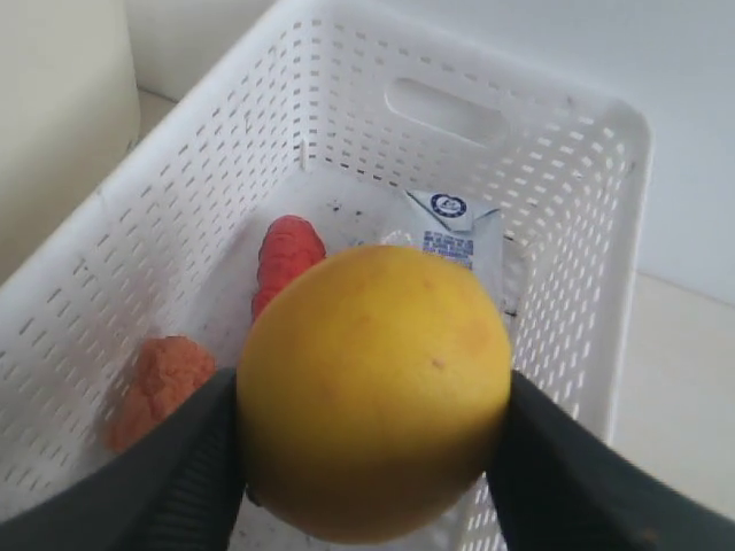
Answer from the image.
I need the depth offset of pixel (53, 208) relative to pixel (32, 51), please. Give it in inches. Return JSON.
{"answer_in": 1.8}
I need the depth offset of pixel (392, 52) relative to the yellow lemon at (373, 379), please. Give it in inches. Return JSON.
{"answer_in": 5.3}
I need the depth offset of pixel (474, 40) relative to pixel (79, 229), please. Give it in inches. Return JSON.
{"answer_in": 2.7}
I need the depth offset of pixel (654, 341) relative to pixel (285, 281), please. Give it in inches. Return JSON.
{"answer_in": 1.7}
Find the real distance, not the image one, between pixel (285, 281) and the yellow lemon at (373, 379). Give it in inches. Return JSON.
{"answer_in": 5.1}
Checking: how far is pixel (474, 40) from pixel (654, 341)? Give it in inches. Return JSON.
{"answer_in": 6.1}
